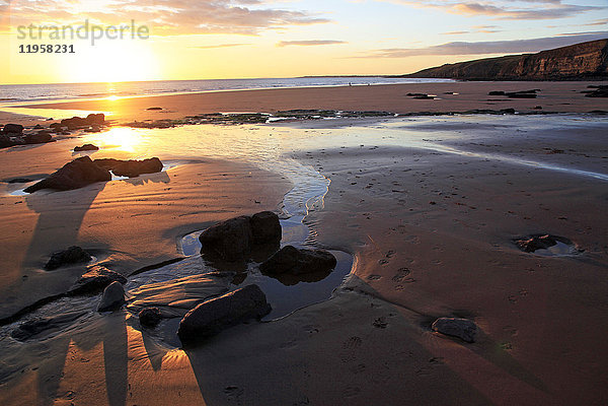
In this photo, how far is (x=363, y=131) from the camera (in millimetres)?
17500

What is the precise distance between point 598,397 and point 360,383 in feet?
5.52

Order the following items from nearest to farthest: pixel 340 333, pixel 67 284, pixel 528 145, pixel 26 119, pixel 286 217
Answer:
pixel 340 333 < pixel 67 284 < pixel 286 217 < pixel 528 145 < pixel 26 119

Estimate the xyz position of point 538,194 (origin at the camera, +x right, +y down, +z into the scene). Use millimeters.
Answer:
(4417, -162, 7547)

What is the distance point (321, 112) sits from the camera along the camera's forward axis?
2741 cm

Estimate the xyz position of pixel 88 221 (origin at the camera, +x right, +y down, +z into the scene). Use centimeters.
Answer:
(-351, 31, 654)

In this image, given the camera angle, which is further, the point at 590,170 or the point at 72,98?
the point at 72,98

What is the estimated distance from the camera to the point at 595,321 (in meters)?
3.75

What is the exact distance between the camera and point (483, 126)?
18.2 m

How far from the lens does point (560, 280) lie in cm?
448

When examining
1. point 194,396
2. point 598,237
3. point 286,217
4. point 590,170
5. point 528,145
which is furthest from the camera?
point 528,145

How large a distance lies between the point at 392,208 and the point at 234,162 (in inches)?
218

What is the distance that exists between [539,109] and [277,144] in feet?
64.3

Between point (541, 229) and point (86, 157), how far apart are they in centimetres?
938

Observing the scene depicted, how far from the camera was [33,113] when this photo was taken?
34.2 meters

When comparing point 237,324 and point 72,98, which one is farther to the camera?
point 72,98

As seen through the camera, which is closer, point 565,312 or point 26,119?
point 565,312

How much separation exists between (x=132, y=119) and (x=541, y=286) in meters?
26.6

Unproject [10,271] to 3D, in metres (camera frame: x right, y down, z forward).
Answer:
(-3.54, 0.82, 4.83)

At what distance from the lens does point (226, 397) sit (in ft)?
9.76

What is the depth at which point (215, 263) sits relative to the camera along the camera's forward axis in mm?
5250

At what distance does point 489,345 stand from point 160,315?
311 centimetres

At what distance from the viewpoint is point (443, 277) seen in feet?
15.3
